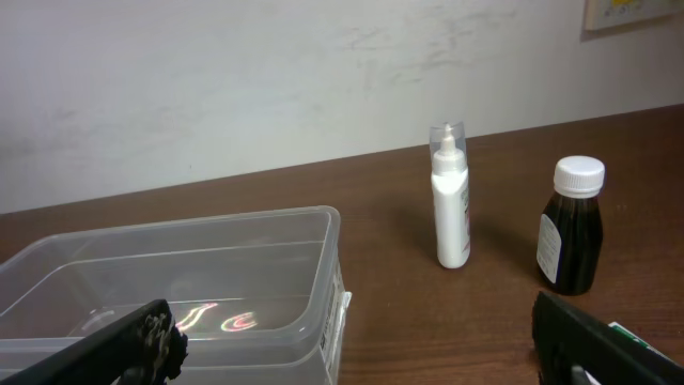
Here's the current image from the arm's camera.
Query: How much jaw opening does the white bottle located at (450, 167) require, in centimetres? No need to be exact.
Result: The white bottle located at (450, 167): about 3 centimetres.
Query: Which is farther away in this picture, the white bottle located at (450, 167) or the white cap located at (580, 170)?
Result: The white bottle, by depth.
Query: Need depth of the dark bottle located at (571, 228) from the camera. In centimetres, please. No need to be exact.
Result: The dark bottle located at (571, 228) sits about 26 centimetres away.
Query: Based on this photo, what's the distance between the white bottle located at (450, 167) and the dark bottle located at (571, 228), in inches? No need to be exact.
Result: 4 inches or so.
